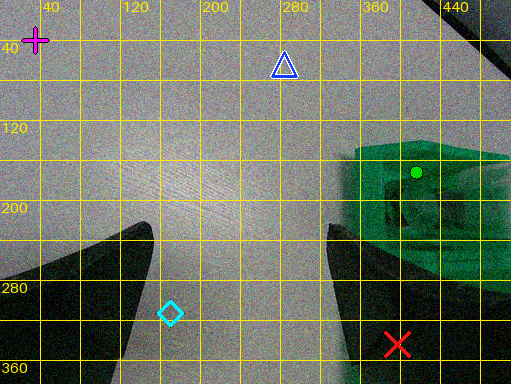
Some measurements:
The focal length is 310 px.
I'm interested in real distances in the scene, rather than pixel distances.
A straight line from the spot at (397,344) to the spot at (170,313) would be 24.5 centimetres long.
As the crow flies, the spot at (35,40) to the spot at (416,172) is 42.4 centimetres.
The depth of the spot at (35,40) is 26.3 centimetres.
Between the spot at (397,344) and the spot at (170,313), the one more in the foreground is the spot at (397,344).
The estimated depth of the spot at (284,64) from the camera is 35.3 centimetres.
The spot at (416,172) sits 39.1 centimetres from the camera.
